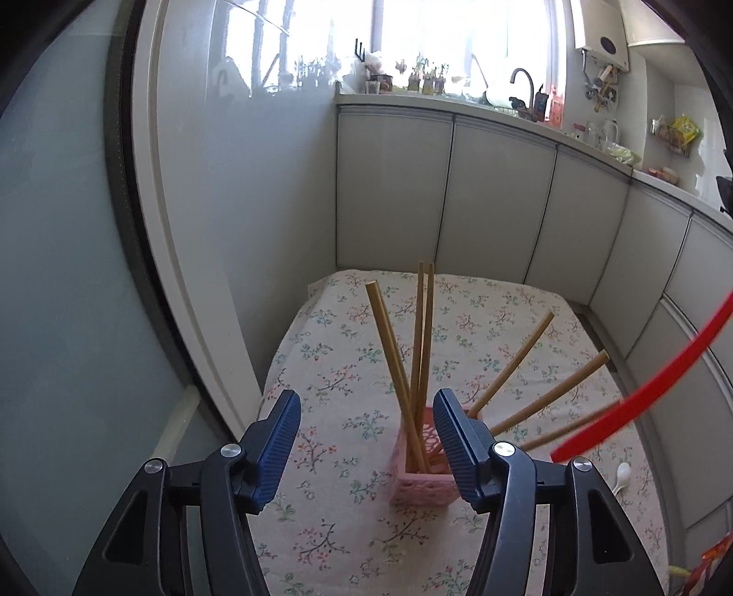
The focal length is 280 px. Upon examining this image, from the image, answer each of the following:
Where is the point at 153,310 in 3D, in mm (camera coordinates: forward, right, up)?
(159, -153, 8)

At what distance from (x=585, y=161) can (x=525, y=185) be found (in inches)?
11.95

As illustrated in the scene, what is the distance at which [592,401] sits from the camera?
360 millimetres

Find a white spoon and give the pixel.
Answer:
(622, 475)

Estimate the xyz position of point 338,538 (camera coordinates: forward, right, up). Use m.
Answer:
(0.223, -0.029, -0.219)

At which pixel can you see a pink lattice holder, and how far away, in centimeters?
(424,477), 19.2 centimeters

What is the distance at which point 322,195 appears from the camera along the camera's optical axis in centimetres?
84.9

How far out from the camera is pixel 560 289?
1054 millimetres

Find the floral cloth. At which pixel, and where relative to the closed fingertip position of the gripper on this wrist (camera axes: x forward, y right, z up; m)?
(348,330), offset (0.350, -0.032, 0.020)

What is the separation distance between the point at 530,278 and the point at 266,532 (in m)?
1.23

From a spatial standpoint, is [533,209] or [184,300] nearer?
[184,300]

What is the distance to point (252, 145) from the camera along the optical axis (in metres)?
0.40

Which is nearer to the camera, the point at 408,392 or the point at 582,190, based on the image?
the point at 408,392

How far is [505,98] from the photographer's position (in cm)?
90.8

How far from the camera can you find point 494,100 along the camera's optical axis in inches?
36.95

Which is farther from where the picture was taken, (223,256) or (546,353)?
(546,353)

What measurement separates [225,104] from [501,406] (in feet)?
2.03

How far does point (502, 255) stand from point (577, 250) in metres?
0.36

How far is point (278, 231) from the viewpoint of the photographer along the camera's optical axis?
0.59 metres

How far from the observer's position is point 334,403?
14.19 inches
